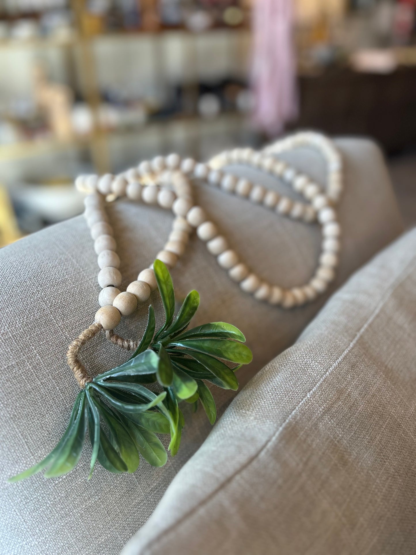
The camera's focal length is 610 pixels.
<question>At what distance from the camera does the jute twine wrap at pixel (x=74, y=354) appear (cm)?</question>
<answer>Approximately 39.1 centimetres.</answer>
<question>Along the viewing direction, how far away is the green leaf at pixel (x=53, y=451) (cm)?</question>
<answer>The camera is 35.0 centimetres from the green leaf at pixel (x=53, y=451).</answer>
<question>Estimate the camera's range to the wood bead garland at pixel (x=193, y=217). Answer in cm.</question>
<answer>The camera is 49.5 centimetres from the wood bead garland at pixel (x=193, y=217).</answer>
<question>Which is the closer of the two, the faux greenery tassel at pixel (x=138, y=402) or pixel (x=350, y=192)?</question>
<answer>The nearer one is the faux greenery tassel at pixel (x=138, y=402).</answer>
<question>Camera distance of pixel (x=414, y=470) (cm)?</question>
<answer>Estimated at 40.5 centimetres.</answer>
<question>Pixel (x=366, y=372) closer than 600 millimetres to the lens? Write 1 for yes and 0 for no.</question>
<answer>1</answer>
